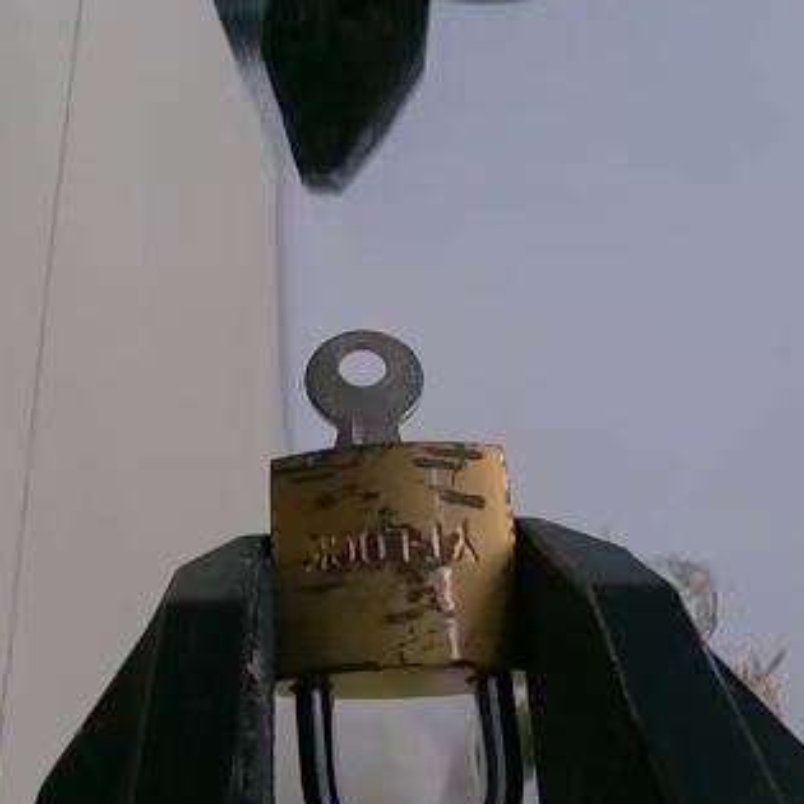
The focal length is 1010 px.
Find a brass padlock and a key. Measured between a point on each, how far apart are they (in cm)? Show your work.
Brass padlock: pixel (391, 562), depth ≈ 9.4 cm
Key: pixel (366, 386), depth ≈ 11.1 cm
Offset across the image ≈ 1.8 cm
Depth offset = 11.1 - 9.4 = 1.7 cm
Distance = √(offset across the image² + depth offset²) = √(1.8² + 1.7²) = 2.5 cm
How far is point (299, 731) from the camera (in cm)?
9.5
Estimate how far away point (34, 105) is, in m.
0.409
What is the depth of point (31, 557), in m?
0.347
